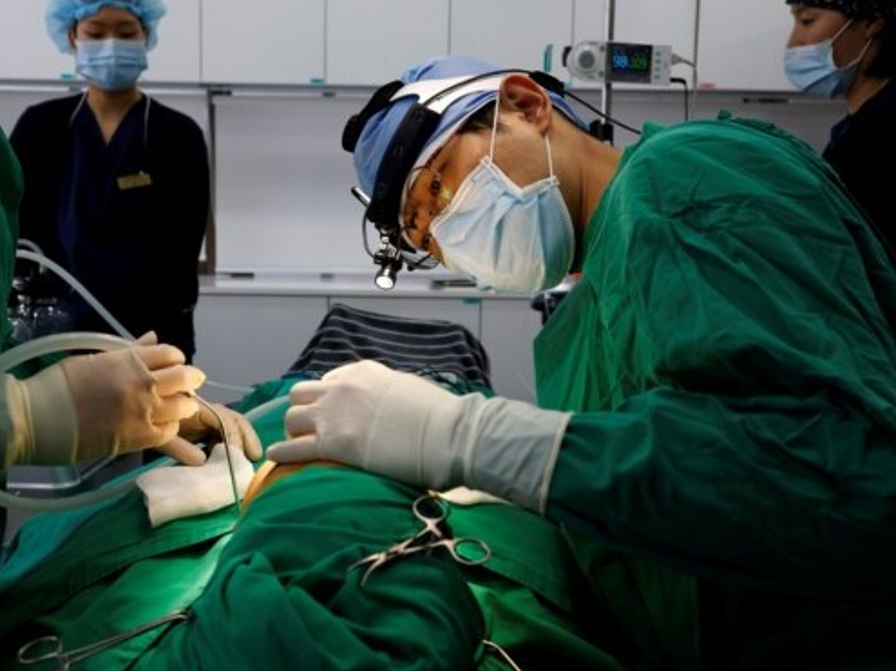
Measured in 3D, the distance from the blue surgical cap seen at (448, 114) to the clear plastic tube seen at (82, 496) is 0.53 meters.
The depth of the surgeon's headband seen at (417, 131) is 1.49 meters.
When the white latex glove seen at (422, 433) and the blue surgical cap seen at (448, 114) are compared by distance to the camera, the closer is the white latex glove.
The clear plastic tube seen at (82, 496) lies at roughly 1.38 meters from the camera.
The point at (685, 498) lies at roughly 1.09 meters from the camera.
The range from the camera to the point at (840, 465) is 1.08 meters.
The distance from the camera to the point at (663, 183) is 1.20 meters.
